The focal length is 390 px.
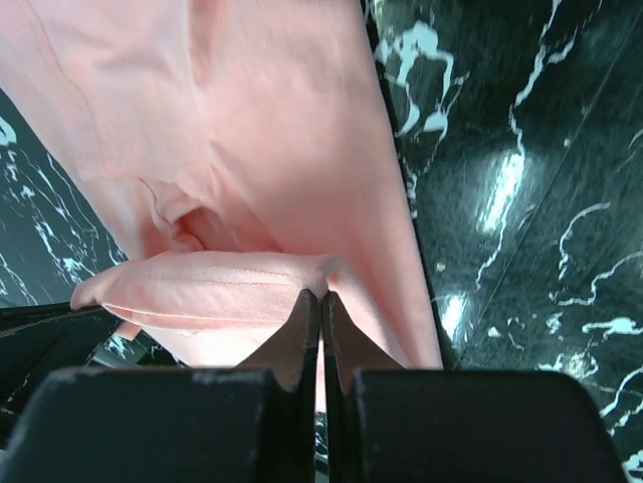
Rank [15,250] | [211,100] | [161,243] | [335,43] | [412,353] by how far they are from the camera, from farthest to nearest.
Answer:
[15,250] → [161,243] → [412,353] → [211,100] → [335,43]

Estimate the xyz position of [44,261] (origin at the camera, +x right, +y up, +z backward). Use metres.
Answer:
(-0.285, -0.015, -0.394)

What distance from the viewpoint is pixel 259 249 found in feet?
0.724

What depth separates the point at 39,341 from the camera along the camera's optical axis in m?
0.229

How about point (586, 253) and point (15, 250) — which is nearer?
point (586, 253)

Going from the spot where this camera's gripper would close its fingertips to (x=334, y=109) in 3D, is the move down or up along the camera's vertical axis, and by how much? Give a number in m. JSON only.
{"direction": "up", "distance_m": 0.074}

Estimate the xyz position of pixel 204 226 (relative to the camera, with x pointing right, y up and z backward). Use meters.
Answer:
(-0.072, 0.011, -0.233)

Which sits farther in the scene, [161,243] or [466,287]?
[161,243]

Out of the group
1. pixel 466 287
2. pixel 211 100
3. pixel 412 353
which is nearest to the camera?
pixel 211 100

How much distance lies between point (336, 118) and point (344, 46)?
0.027 m

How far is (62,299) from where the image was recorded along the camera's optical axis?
43.5 cm

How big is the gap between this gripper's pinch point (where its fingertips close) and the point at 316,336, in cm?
5.2

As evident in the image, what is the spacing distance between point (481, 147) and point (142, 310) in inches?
6.99

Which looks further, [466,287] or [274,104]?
[466,287]

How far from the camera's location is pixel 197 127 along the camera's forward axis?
18.5 centimetres

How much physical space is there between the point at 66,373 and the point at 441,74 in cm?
14.9

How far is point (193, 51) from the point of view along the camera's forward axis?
0.155 m

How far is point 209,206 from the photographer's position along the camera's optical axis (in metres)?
0.216

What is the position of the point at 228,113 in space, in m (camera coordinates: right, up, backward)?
(-0.042, 0.058, -0.170)

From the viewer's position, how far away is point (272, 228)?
8.16 inches

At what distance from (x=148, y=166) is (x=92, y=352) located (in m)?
0.130

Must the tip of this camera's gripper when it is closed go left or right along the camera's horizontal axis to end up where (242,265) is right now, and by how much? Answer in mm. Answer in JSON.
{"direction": "left", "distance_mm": 34}

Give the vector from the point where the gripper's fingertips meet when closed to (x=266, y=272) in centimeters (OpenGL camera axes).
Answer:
(-2.2, 0.9, -1.1)

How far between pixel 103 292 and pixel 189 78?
0.149 metres

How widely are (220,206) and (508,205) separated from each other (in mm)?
142

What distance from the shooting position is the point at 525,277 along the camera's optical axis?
7.13 inches

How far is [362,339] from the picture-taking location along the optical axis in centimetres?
9.4
